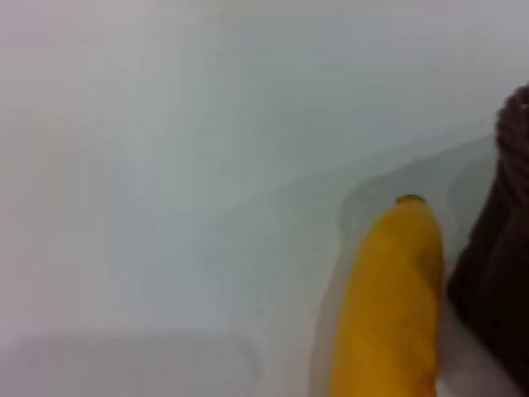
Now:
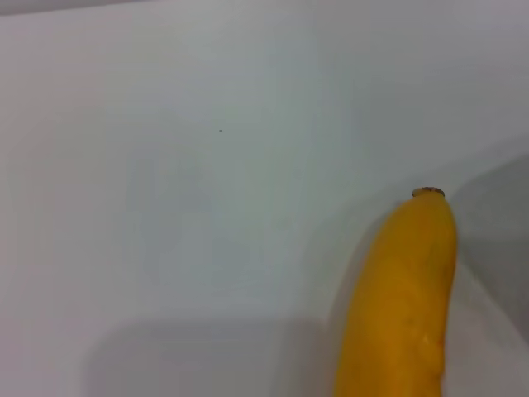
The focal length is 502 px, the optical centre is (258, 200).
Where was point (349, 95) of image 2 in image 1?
[244, 92]
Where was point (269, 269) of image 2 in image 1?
[149, 260]
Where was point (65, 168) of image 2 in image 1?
out of view
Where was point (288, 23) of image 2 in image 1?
[187, 18]
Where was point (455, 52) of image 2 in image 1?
[346, 60]
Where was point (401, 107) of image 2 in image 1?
[293, 107]
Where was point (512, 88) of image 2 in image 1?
[396, 96]
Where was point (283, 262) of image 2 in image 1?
[165, 254]
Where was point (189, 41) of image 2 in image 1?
[80, 25]
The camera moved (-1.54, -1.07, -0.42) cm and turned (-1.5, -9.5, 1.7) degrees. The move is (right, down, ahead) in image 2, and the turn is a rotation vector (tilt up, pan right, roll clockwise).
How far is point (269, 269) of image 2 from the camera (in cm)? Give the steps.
Same point in image 1: (149, 260)
Lens distortion: small
With the camera's turn undone = (149, 260) rotated by (1.5, 9.5, -1.7) degrees = (236, 247)
Shift in x = 236 - 269 = -33 px
Pixels from centre = 236 - 258 = -22 px
Depth = (focal length * move right - pixels from centre * move ahead) / shift = (502 * (-1.54) - (-22) * (-0.42)) / (-33) = (-773.08 - 9.24) / (-33) = -782.32 / (-33) = 23.7 cm
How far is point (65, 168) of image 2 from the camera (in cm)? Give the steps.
Same point in image 1: out of view, so can't triangulate
Estimated depth: about 26.9 cm
